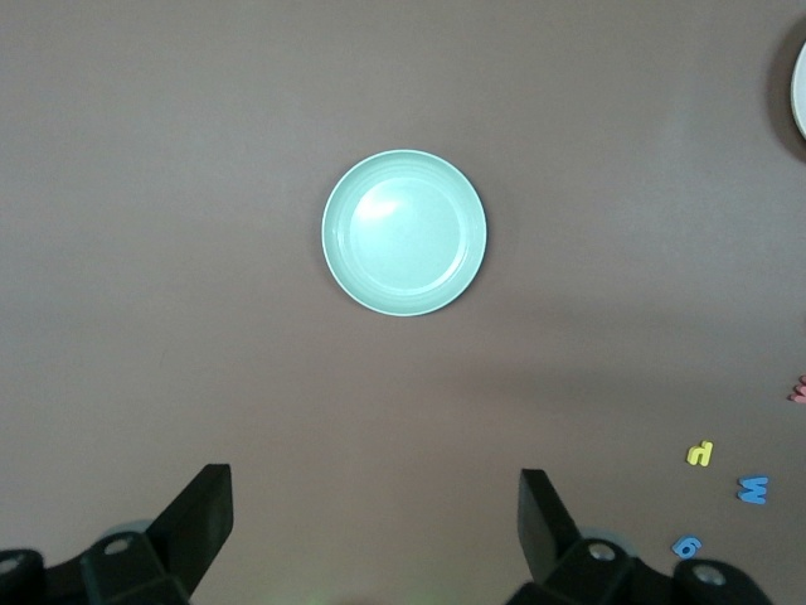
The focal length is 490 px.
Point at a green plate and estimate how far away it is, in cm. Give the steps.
Position in the image: (403, 232)
Edge pixels: (321, 233), (488, 233)
Apparent size = 488 - 321 = 167 px
Actual size ≈ 20.2 cm
Depth = focal length * actual size / apparent size = 490 * 20.2 / 167 = 59.3 cm
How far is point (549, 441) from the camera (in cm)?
65.0
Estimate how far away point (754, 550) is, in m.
0.663
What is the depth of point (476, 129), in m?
0.591
